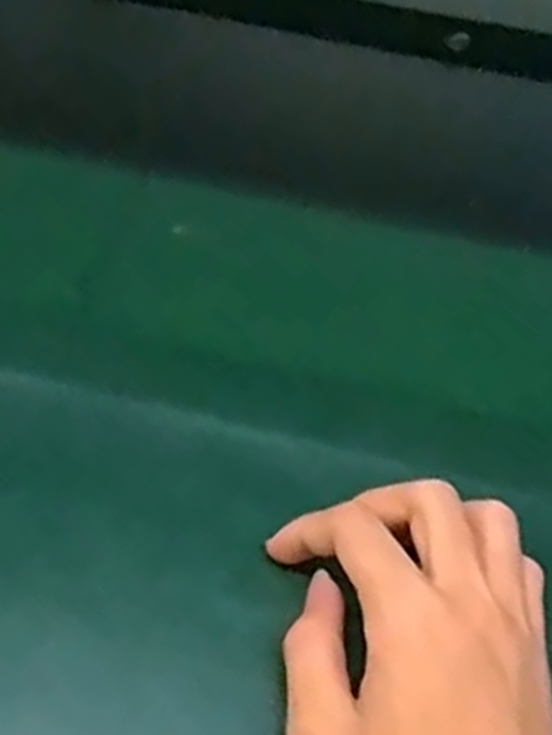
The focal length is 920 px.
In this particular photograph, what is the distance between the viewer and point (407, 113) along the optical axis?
24.87 inches

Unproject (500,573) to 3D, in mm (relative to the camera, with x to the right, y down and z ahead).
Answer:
(81, 74, 348)

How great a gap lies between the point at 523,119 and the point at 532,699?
45.7 centimetres

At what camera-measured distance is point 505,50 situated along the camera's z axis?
64.1cm

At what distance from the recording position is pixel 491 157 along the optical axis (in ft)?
2.211

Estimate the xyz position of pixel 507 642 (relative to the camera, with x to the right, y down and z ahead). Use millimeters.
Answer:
(77, 92, 324)

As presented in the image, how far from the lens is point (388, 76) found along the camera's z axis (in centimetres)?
61.5

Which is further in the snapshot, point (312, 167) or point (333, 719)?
point (312, 167)

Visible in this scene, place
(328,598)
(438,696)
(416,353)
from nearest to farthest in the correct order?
(438,696), (328,598), (416,353)

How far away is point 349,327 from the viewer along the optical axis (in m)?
0.477

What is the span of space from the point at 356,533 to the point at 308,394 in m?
0.122

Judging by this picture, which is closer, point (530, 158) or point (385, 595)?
point (385, 595)

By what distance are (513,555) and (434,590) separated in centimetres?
4.3

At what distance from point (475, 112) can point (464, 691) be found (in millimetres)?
448

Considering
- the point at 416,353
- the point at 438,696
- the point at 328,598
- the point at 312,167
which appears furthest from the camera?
the point at 312,167

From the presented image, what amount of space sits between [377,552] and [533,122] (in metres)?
0.434

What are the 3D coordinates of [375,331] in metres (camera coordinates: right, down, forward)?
(0.051, -0.019, 0.476)

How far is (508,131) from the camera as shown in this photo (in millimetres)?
664

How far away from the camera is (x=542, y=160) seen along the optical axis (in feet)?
2.258

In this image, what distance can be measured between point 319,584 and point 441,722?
0.259 ft

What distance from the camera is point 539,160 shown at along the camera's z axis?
68.7cm

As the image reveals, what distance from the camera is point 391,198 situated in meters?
0.665
